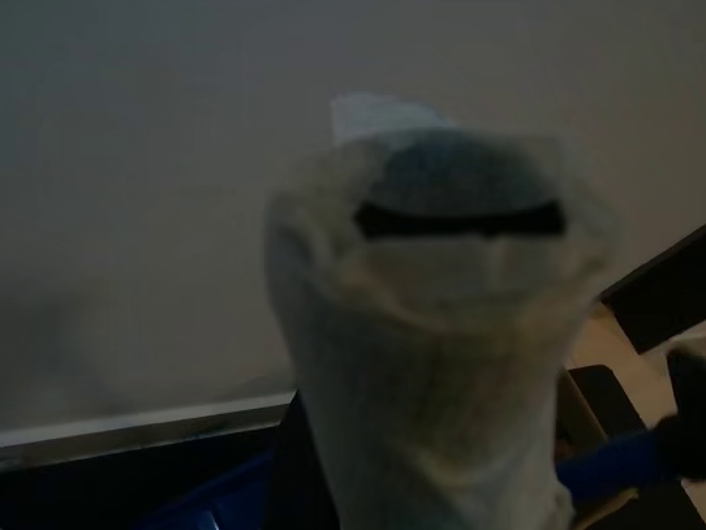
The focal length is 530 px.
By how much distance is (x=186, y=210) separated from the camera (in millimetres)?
409

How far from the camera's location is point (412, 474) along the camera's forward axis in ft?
0.23

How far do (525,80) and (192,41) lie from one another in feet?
0.82

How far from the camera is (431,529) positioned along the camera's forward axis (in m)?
0.07

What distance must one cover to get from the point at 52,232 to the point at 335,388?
38.2 cm

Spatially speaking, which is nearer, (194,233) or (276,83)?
(276,83)

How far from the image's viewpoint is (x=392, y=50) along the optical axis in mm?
345

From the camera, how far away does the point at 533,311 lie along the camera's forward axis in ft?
0.29

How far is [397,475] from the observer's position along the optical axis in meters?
0.07

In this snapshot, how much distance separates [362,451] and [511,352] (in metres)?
0.03

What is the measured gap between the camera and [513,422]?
0.07m

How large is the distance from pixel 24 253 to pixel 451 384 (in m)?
0.41

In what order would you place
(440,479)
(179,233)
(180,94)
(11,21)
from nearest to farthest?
(440,479) < (11,21) < (180,94) < (179,233)

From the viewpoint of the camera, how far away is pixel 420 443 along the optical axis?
0.226ft

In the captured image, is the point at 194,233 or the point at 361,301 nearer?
the point at 361,301

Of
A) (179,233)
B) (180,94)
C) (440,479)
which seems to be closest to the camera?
(440,479)

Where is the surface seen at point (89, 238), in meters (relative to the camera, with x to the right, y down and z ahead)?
(-0.200, -0.020, 0.400)

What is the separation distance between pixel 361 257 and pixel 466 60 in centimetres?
32.4

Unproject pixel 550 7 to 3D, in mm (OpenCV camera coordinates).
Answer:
(134, -175, 359)

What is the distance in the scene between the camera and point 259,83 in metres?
0.34

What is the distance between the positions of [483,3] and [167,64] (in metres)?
0.20

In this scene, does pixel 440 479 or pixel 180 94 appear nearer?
pixel 440 479

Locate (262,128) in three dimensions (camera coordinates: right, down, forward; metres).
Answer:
(-0.062, -0.094, 0.365)
